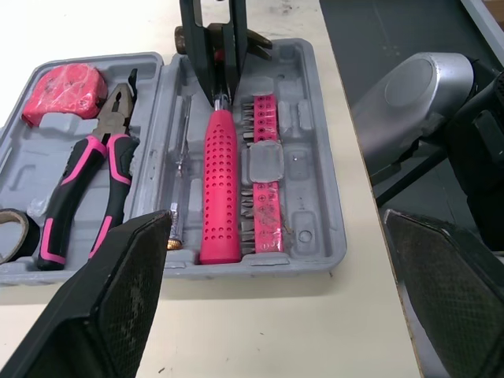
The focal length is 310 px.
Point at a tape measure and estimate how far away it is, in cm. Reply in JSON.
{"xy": [68, 83], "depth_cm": 26.1}
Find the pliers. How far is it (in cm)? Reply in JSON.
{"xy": [86, 181], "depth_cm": 21.8}
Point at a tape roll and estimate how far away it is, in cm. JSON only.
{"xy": [16, 227], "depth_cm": 20.6}
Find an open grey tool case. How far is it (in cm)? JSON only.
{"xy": [307, 166], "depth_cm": 21.1}
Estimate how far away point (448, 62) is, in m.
0.307
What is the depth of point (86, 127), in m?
0.244
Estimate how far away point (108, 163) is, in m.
0.219
